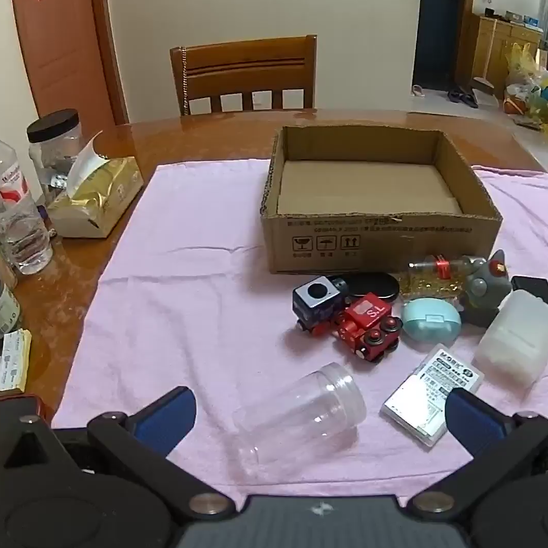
- To bring the red toy engine at column 366, row 326 to the pink cloth at column 187, row 305, is the motion to the right or to the left in the image?
- Left
- With the red toy engine at column 366, row 326 as the destination, does the cardboard box at column 352, row 196 travel closer to the camera or farther from the camera?
- Closer
- If the robot picked up the pink cloth at column 187, row 305, which horizontal direction would it need to carry it to reach the cardboard box at column 352, row 196?
- Right
- In the image, is the cardboard box at column 352, row 196 up or down from the red toy engine at column 366, row 326?
- Up
- Does the red toy engine at column 366, row 326 measure under 3 centimeters across?
- No
